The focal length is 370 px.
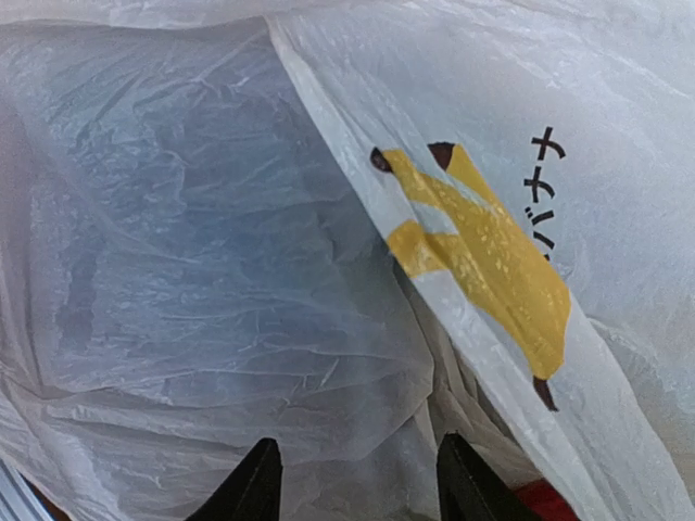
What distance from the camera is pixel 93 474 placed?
0.245 ft

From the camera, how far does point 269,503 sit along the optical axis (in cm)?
7.9

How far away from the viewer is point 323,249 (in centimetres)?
12.1

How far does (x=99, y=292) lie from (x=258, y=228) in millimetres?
50

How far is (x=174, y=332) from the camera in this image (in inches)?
3.80

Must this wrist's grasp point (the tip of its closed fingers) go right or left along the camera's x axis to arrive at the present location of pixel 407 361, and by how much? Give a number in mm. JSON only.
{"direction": "right", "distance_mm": 23}

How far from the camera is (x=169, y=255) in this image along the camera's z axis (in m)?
0.093

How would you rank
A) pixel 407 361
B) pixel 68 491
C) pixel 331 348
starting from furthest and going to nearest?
1. pixel 407 361
2. pixel 331 348
3. pixel 68 491

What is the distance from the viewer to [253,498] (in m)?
0.067

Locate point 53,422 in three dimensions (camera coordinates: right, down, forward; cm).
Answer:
(-8.6, 4.7, 7.4)

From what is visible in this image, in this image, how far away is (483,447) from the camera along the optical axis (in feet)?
0.523

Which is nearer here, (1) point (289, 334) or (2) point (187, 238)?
(2) point (187, 238)

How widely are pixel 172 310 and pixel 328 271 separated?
0.174 feet

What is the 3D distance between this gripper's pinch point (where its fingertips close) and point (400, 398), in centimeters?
6.7

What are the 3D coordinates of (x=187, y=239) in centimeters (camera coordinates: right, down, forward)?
(-4.6, -0.5, 9.6)

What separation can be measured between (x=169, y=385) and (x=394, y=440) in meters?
0.105

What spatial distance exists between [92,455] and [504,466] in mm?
176

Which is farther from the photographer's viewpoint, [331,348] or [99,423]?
[331,348]

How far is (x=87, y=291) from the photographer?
80 millimetres

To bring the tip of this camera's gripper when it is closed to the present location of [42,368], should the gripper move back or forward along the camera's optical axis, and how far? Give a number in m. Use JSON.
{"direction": "back", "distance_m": 0.019}

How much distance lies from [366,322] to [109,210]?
0.319ft

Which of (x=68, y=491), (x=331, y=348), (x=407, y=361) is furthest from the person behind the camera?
(x=407, y=361)

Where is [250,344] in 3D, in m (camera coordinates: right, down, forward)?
(-0.032, 0.027, 0.111)

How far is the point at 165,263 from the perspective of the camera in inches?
3.66

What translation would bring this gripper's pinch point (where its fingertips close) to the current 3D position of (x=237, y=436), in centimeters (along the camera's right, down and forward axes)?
(-3.9, 0.3, 1.3)

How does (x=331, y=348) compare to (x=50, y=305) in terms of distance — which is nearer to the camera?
(x=50, y=305)

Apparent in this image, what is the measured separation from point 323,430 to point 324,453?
0.034 ft
